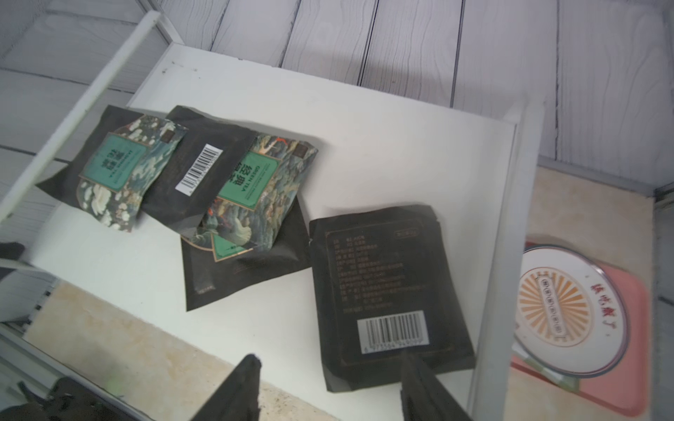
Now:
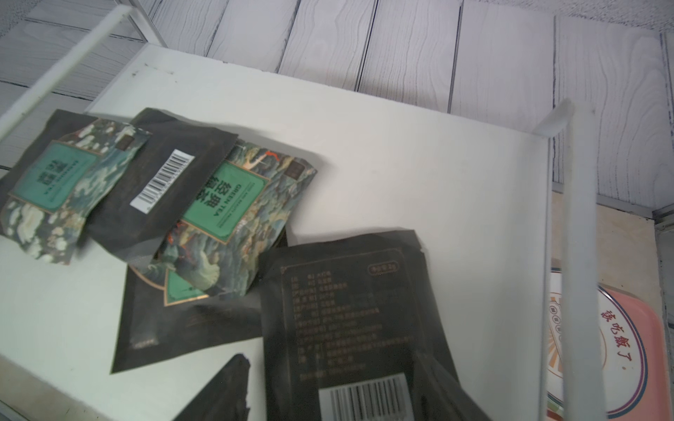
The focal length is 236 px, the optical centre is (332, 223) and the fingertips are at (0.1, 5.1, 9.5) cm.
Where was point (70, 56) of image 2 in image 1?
[115, 60]
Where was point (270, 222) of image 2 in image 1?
[285, 193]
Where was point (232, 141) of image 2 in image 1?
[252, 137]
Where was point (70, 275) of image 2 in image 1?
[133, 240]
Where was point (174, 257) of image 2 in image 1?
[215, 225]
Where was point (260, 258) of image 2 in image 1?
[280, 220]
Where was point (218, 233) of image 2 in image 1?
[246, 203]
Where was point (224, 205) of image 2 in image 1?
[248, 183]
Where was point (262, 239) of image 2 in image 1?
[280, 205]
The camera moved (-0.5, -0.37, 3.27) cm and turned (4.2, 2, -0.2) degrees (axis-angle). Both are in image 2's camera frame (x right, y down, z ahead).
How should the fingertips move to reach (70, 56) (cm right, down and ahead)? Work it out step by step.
Match in image 1: (115, 60)
Lens distortion: small
Corrected for the turn = (115, 60) rotated by (-4.2, -2, 0.2) degrees = (111, 79)
Disparity in x = 111 - 70 = 41 px
Pixels from centre = 111 - 332 = -221 px
Depth = (focal length · move right - pixels from centre · move ahead) / disparity = (236 · (-0.5) - (-221) · 3.27) / 41 = (-118 - (-722.67)) / 41 = 604.67 / 41 = 14.7 cm
Right of the camera ≈ -16.3 cm
Down from the camera ≈ -9.7 cm
Offset = (right, down, depth) - fingertips = (-16.3, -9.7, 14.7) - (0.1, 5.1, 9.5) = (-16.4, -14.8, 5.2) cm
If I closed now, would that point be between the fingertips? no
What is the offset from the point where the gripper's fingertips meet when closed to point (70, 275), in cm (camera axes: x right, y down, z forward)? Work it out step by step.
Match in image 1: (133, 240)
Lens distortion: small
Corrected for the turn = (133, 240) rotated by (-4.2, -2, 0.2) degrees = (117, 258)
Disparity in x = 117 - 70 = 47 px
Pixels from centre = 117 - 332 = -215 px
Depth = (focal length · move right - pixels from centre · move ahead) / disparity = (236 · (-0.5) - (-215) · 3.27) / 47 = (-118 - (-703.05)) / 47 = 585.05 / 47 = 12.4 cm
Right of the camera ≈ -13.8 cm
Down from the camera ≈ 2.5 cm
Offset = (right, down, depth) - fingertips = (-13.8, 2.5, 12.4) - (0.1, 5.1, 9.5) = (-13.9, -2.6, 2.9) cm
If I closed now, would that point be between the fingertips? no
